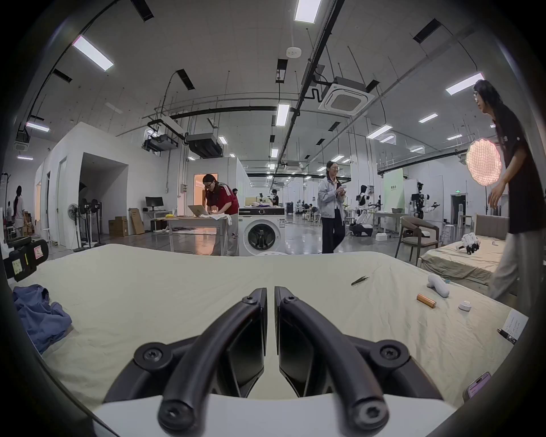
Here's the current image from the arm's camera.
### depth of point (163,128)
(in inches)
Close to 195.5in.

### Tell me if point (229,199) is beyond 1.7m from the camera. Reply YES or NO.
YES.

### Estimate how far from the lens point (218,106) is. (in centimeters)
That's 547.4cm.

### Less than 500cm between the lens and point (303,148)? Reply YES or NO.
NO.

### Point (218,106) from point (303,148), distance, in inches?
205.9in or so.

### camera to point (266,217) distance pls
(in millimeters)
2004mm from the camera.

